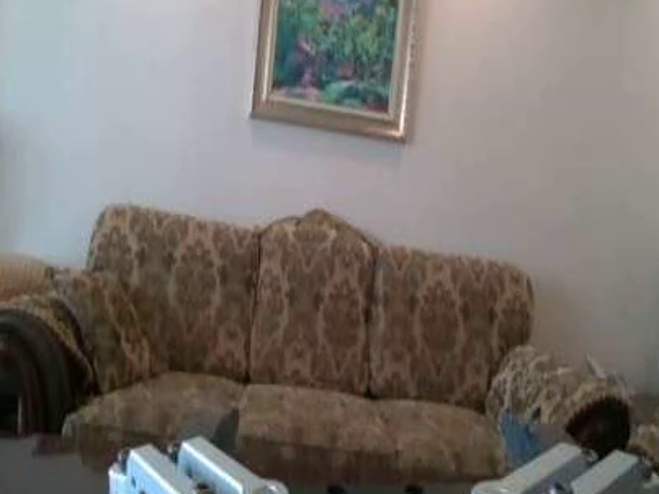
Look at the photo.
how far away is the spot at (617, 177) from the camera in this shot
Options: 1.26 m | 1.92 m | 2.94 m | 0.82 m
2.94 m
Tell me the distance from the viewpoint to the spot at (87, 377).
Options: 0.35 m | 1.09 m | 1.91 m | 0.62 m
1.91 m
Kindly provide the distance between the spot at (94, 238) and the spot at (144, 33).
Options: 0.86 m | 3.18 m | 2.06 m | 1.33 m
0.86 m
